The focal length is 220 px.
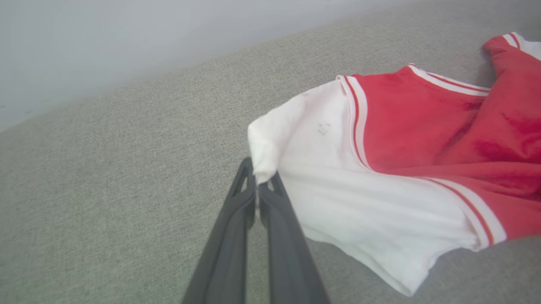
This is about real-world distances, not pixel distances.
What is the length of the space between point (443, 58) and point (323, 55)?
137 mm

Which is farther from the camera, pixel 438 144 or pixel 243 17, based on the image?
pixel 243 17

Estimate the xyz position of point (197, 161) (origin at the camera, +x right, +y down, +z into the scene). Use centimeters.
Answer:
(-6.4, 0.8, 18.7)

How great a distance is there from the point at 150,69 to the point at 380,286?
0.454 meters

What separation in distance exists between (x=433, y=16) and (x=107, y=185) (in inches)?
17.63

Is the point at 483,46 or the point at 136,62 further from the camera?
the point at 136,62

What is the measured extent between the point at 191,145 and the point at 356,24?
0.273 metres

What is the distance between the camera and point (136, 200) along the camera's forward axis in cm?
17.3

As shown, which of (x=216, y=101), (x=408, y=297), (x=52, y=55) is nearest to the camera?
(x=408, y=297)

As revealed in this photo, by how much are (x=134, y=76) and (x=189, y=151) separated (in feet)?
0.984

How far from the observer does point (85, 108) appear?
0.237m

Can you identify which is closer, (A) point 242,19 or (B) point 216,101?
(B) point 216,101

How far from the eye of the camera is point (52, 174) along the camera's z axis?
19.1 cm

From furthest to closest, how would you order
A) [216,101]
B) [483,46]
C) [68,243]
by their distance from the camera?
1. [483,46]
2. [216,101]
3. [68,243]

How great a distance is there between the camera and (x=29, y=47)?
0.289m

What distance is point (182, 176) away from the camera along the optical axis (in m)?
0.181

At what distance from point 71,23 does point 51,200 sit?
0.272 meters

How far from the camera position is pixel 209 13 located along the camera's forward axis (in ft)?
1.156

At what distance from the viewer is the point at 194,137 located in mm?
202

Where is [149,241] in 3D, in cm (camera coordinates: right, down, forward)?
(-8.8, 6.6, 15.6)

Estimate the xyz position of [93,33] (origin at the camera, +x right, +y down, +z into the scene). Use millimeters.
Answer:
(-270, -182, 309)

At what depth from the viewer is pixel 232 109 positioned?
0.217 m

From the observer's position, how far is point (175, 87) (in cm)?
24.5
